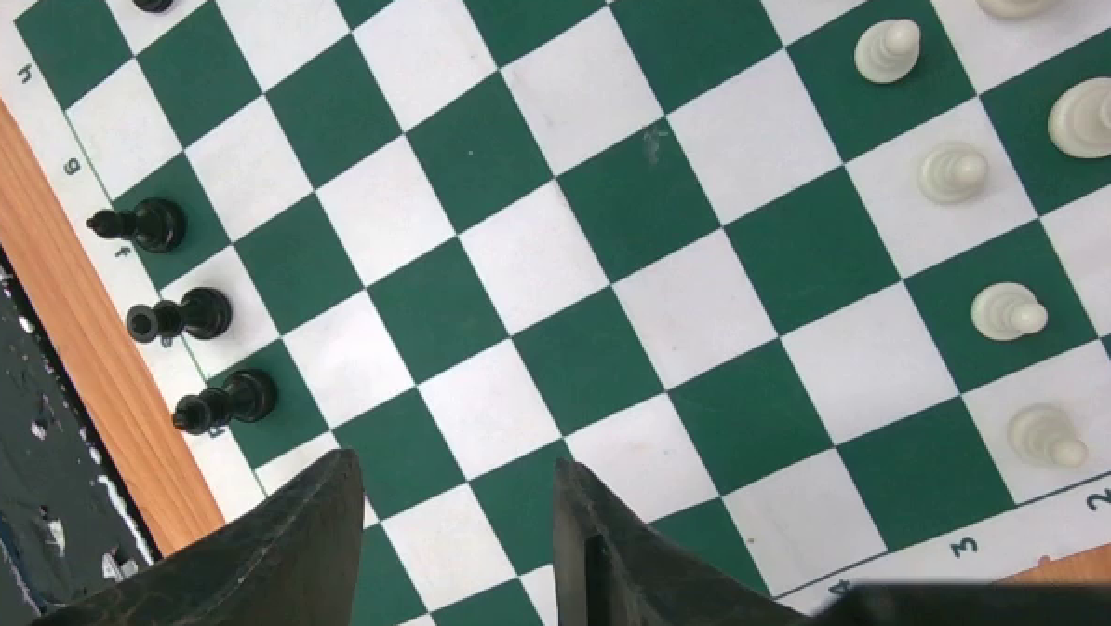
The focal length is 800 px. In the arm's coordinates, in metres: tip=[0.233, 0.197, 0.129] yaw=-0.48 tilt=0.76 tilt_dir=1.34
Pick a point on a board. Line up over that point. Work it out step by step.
Board: pixel (566, 233)
Spot straight below the gripper: (551, 382)
Offset right in the picture: about 0.005 m
Offset up in the picture: about 0.047 m
Picture right, in the arm's axes = (cos(yaw), sin(yaw)) = (cos(-0.48), sin(-0.48)) = (0.887, -0.462)
Picture up, in the arm's axes = (-sin(yaw), cos(yaw)) = (0.462, 0.887)
Move = offset right * picture right + offset up * picture up = 0.005 * (0.887, -0.462) + 0.047 * (0.462, 0.887) = (0.026, 0.039) m
Goal = tip + move = (0.233, 0.197) + (0.026, 0.039) = (0.259, 0.236) m
Distance to move = sqrt(0.026^2 + 0.039^2) = 0.047 m
Lined up already (within 0.02 m)? 0.047 >= 0.02, so no
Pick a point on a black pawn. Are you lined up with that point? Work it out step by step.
Black pawn: pixel (200, 317)
Spot straight below the gripper: (551, 382)
Offset right in the picture: about -0.122 m
Offset up in the picture: about 0.021 m
Picture right, in the arm's axes = (cos(yaw), sin(yaw)) = (cos(-0.48), sin(-0.48)) = (0.887, -0.462)
Picture up, in the arm's axes = (-sin(yaw), cos(yaw)) = (0.462, 0.887)
Move = offset right * picture right + offset up * picture up = -0.122 * (0.887, -0.462) + 0.021 * (0.462, 0.887) = (-0.099, 0.075) m
Goal = tip + move = (0.233, 0.197) + (-0.099, 0.075) = (0.134, 0.272) m
Distance to move = sqrt((-0.099)^2 + 0.075^2) = 0.124 m
Lined up (within 0.02 m)? 0.124 >= 0.02, so no
